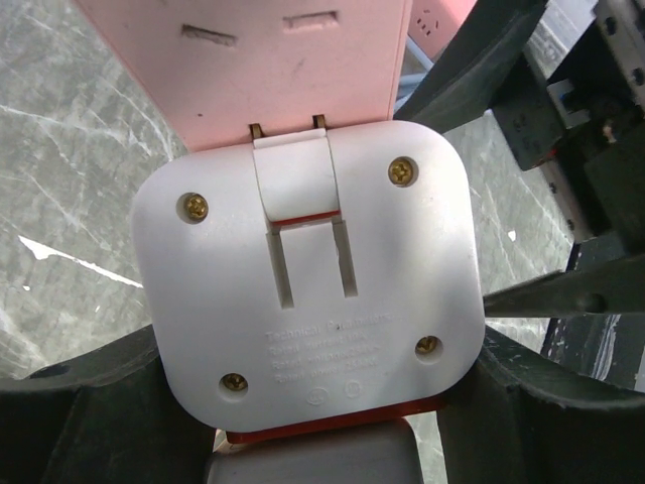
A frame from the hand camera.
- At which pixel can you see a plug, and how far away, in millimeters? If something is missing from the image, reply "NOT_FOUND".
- (313,292), 83 millimeters
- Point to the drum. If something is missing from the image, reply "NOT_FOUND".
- NOT_FOUND
